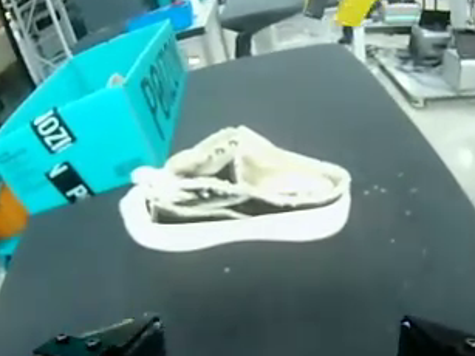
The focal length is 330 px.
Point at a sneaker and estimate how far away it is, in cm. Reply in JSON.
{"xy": [234, 188], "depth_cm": 28.1}
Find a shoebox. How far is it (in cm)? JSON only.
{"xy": [101, 121], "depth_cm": 38.4}
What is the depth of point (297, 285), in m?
0.310
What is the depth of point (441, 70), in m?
1.831
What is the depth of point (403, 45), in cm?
242.3
